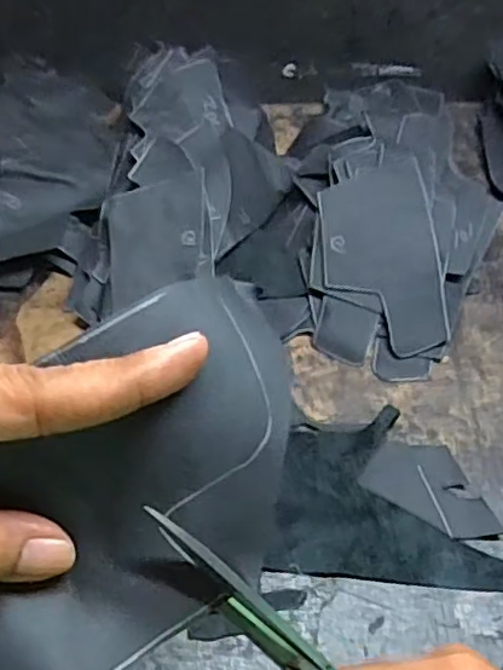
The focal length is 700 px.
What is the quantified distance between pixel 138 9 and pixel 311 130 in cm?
21.5

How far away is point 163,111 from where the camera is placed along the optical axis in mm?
577

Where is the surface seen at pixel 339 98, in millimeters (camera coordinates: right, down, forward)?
(72, -194, 653)

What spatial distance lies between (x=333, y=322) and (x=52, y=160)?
26.2 centimetres

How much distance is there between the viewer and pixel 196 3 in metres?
0.722

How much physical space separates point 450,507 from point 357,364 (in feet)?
0.415

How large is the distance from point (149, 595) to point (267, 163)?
46.9 centimetres

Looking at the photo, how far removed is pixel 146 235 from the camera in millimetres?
534

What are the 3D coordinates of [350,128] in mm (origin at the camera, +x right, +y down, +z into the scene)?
(80, -166, 637)

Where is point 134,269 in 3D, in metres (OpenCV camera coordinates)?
(-0.088, -0.045, 0.527)

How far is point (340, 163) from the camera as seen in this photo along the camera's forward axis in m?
0.566

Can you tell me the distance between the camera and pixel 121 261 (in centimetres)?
52.6

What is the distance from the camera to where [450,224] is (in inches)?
21.08

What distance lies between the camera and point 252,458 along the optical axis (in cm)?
19.8

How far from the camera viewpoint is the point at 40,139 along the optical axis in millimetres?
592

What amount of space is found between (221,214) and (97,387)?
0.396m

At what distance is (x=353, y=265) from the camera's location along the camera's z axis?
20.83 inches

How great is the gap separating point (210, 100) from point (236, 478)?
18.13 inches
